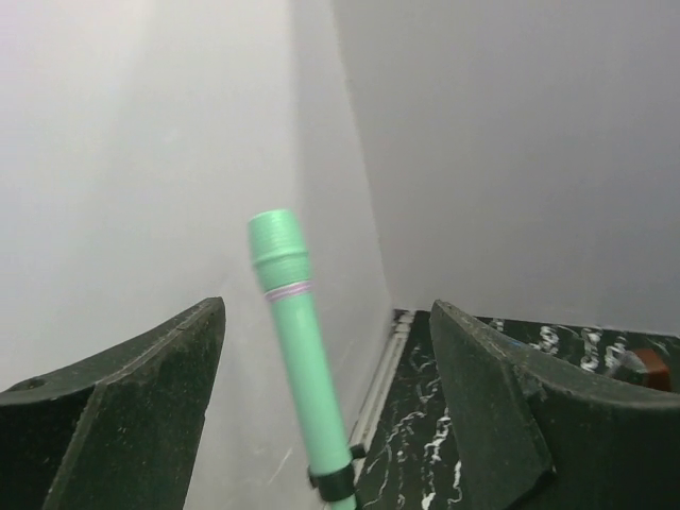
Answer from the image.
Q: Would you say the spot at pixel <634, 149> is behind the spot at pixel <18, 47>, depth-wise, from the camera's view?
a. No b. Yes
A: b
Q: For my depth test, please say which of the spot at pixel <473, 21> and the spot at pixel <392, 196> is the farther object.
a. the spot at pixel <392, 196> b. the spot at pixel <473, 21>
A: a
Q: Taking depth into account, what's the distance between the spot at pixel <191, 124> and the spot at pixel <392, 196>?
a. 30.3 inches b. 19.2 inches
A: b
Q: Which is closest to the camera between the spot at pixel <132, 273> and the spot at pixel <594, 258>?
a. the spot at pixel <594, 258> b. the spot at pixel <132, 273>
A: b
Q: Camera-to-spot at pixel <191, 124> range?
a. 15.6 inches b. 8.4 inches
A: a
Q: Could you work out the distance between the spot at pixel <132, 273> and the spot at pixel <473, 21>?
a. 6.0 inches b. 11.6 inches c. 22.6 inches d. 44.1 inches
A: c
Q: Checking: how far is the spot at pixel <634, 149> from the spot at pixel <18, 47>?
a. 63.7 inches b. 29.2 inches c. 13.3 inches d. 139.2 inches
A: b
